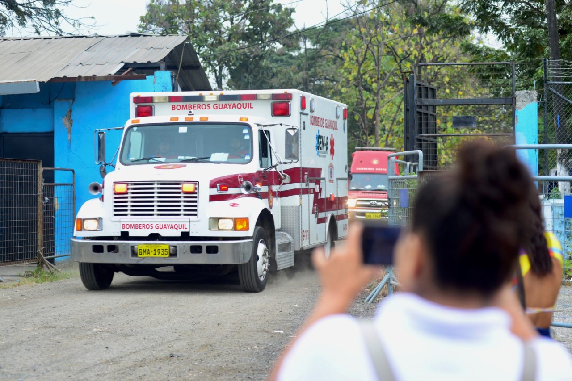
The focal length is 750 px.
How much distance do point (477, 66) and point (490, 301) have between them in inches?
657

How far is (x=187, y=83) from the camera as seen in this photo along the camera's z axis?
770 inches

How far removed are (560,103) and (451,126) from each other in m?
3.59

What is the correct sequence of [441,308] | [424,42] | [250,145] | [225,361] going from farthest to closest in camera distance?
[424,42] > [250,145] > [225,361] > [441,308]

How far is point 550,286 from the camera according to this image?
2.88 m

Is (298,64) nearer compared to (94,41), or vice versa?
(94,41)

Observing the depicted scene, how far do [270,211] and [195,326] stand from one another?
3.39m

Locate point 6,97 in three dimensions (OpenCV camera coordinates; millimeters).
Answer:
(-5932, -1985, 16000)

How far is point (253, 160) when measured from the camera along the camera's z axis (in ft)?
35.1

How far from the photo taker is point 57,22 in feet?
81.2

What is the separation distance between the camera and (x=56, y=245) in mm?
14672

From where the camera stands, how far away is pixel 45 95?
15883 mm

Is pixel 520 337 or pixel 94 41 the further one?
pixel 94 41

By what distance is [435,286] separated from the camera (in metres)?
1.49

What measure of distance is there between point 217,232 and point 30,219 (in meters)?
4.95

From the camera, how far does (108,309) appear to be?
8.95m

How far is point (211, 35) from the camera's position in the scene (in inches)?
1569

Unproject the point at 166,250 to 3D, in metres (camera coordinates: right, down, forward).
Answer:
(-1.58, 0.79, 9.95)

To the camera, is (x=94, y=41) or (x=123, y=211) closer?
(x=123, y=211)

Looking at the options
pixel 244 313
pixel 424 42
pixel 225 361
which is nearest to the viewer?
pixel 225 361

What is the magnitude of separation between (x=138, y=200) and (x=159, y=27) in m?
32.5

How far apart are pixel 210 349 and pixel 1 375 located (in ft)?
5.77

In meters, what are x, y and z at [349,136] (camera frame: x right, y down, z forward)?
(4.05, -3.41, 47.91)
